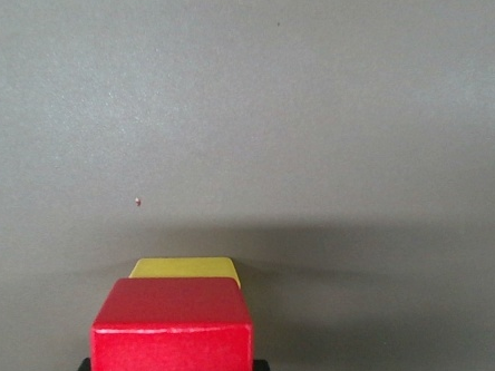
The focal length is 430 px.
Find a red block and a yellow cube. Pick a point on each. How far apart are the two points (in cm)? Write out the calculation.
Red block: pixel (171, 364), depth ≈ 13.0 cm
Yellow cube: pixel (184, 267), depth ≈ 20.8 cm
Offset across the image ≈ 2.1 cm
Depth offset = 20.8 − 13.0 = 7.8 cm
Total distance = √(offset across the image² + depth offset²) = √(2.1² + 7.8²) = 8.1 cm
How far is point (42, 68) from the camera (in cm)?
21.5
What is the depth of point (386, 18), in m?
0.21
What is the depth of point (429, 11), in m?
0.21
